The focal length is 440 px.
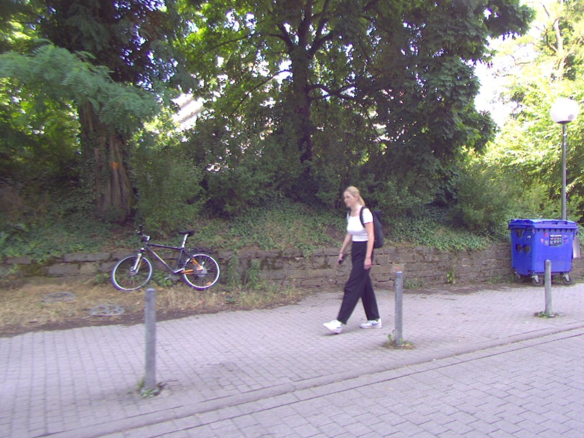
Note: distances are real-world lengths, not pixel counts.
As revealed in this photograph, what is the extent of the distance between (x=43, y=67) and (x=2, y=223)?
10.8 feet

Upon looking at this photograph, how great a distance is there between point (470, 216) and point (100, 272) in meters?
7.64

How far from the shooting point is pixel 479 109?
11.0m

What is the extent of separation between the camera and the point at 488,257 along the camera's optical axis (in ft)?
31.6

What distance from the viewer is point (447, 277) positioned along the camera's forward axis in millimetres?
9215

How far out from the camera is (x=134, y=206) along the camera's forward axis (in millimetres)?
8405

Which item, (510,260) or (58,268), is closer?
(58,268)

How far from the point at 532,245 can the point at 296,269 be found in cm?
506

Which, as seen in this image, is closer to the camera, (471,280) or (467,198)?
(471,280)

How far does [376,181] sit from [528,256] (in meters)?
3.49

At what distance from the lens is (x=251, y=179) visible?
8916 mm

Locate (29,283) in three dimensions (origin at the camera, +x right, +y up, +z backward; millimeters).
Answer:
(-3815, -900, -6543)

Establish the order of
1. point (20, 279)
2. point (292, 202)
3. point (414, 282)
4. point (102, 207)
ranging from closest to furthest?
point (20, 279), point (102, 207), point (414, 282), point (292, 202)

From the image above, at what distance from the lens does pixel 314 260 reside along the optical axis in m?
8.24

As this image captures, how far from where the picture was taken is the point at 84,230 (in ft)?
24.6

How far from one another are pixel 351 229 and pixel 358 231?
0.86ft

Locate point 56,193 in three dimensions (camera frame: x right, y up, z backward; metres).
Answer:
(-4.34, 0.46, -8.30)

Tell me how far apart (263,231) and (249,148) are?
162 centimetres

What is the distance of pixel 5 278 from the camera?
6.67 meters

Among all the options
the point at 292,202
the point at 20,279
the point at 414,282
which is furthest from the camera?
the point at 292,202

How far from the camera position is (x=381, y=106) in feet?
32.1

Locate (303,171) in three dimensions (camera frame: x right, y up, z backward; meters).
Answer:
(0.29, 1.13, -11.05)

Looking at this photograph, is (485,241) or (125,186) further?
(485,241)
